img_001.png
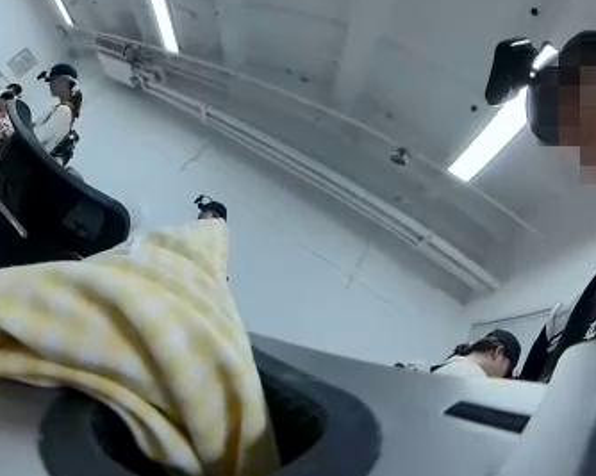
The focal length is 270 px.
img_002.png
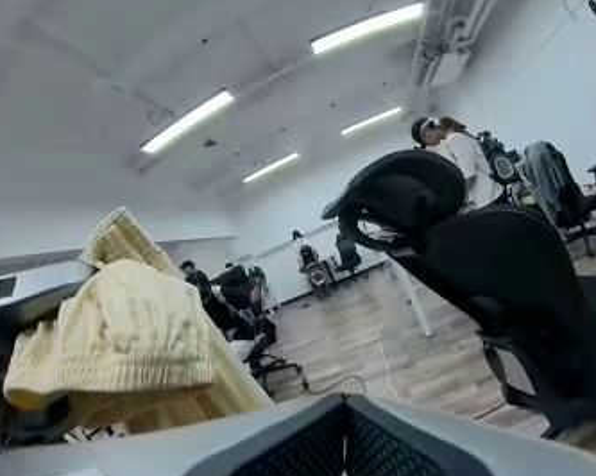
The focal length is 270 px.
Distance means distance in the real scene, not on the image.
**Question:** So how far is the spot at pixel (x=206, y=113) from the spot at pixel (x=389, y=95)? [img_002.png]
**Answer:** 3.78 m

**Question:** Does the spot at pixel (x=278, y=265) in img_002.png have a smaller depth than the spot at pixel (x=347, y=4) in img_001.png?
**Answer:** No

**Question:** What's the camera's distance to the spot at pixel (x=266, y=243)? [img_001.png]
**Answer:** 3.05 m

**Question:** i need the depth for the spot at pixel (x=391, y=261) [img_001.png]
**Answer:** 3.26 m

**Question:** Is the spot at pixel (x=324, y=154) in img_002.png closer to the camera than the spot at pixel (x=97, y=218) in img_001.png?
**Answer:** No

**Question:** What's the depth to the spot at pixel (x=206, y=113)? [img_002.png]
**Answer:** 2.86 m

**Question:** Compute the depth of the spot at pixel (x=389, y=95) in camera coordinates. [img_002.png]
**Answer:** 4.93 m

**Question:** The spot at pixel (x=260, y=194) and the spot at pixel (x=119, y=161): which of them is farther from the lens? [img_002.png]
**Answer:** The spot at pixel (x=260, y=194)

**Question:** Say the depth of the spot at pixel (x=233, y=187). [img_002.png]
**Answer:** 6.30 m

